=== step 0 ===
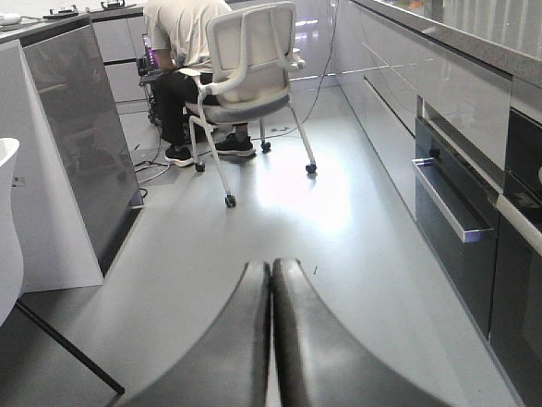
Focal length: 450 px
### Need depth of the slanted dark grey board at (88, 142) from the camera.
Around 1.80 m.

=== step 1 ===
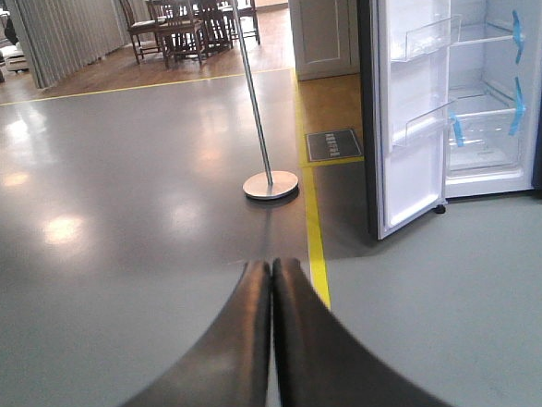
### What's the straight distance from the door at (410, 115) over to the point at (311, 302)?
roughly 1.50 m

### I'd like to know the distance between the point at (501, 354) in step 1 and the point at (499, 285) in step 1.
My estimate is 0.27 m.

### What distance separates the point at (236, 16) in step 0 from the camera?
1.87 m, roughly.

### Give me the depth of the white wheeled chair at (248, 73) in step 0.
The depth is 2.04 m.

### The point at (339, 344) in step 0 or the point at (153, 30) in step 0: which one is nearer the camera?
The point at (339, 344) in step 0 is closer.

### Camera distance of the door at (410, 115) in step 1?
Looks like 1.49 m.

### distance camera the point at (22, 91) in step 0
About 1.42 m.

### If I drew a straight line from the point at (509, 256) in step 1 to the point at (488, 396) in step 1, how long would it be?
Somewhere around 0.56 m.

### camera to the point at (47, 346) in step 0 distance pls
About 1.55 m from the camera.

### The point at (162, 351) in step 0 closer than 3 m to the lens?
Yep

